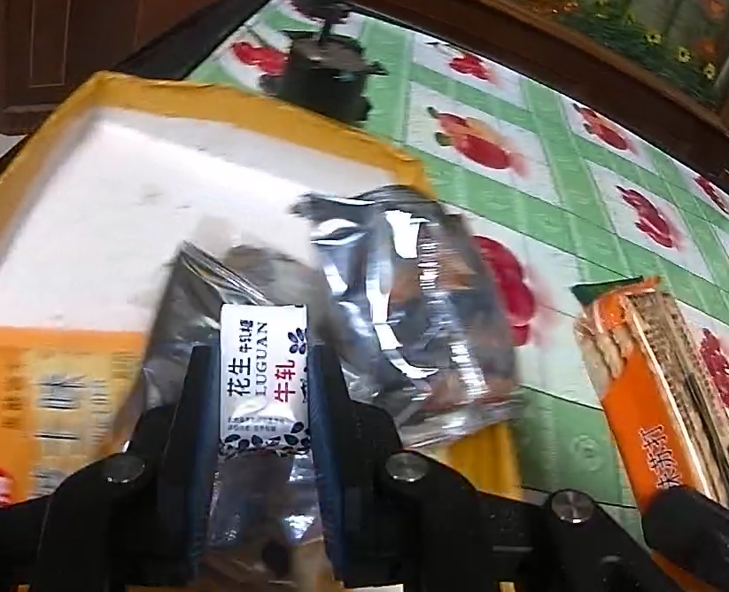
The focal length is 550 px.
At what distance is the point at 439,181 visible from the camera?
1.253 feet

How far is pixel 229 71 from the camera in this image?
0.370m

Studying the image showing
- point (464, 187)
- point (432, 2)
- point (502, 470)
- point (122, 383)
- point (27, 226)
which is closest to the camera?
point (122, 383)

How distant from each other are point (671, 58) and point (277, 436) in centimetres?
159.6

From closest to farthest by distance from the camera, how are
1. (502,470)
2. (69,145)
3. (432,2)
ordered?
(502,470)
(69,145)
(432,2)

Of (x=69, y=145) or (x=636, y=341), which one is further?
(x=69, y=145)

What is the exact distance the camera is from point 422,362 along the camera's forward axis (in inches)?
6.35

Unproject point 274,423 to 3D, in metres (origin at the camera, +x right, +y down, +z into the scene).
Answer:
(-0.019, 0.028, 0.117)

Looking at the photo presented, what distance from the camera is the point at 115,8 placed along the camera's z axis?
1165 millimetres

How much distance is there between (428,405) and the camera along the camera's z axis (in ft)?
0.516

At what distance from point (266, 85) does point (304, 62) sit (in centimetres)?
6.7

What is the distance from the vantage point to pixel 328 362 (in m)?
0.117

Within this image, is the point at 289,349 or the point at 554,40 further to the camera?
the point at 554,40

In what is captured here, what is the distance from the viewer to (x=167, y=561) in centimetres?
6.9

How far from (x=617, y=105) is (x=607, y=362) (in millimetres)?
1416

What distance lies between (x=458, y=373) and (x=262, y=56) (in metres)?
0.356

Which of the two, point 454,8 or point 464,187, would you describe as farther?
point 454,8

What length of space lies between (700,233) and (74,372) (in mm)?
618

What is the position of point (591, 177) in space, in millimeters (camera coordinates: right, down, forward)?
(230, -109, 503)

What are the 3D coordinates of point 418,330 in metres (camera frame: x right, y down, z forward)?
(0.016, 0.010, 0.164)

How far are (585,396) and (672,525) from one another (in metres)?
0.173

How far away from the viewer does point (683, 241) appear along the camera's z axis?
495 millimetres

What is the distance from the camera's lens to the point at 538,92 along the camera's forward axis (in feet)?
2.067
